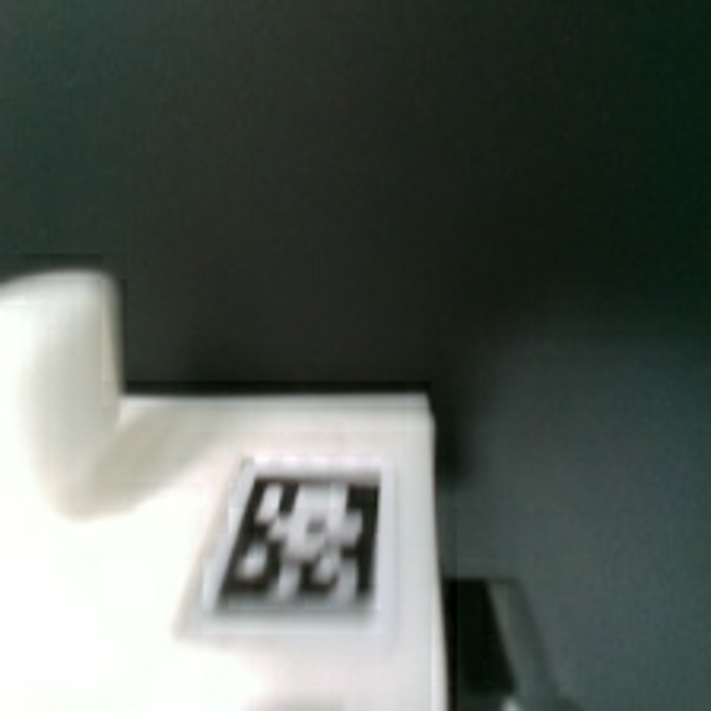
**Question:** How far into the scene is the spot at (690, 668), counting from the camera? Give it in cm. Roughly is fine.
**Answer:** 11 cm

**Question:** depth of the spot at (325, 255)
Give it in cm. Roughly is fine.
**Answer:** 10 cm

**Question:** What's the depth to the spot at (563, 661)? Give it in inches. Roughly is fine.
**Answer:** 4 in

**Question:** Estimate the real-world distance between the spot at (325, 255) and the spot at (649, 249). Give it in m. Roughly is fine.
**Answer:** 0.06 m

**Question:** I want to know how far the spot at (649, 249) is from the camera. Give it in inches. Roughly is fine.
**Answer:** 4 in

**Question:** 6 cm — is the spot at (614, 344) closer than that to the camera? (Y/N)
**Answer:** N

